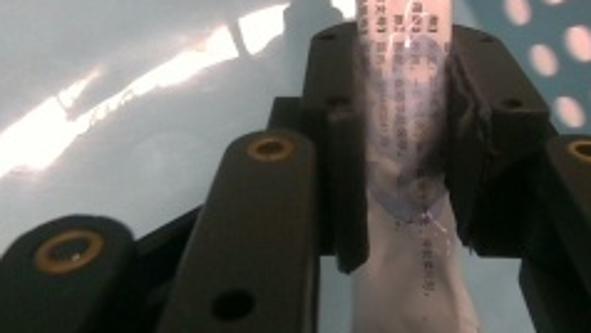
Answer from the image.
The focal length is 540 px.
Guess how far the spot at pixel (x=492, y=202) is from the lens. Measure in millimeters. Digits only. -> 81
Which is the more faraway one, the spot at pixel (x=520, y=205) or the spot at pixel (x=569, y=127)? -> spot at pixel (x=569, y=127)
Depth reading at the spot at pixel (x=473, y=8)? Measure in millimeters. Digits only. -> 148
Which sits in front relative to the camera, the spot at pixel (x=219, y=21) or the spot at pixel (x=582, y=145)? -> spot at pixel (x=582, y=145)
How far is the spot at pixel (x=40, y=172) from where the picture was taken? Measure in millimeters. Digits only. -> 142
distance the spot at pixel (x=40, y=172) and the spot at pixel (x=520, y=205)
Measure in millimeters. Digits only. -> 114
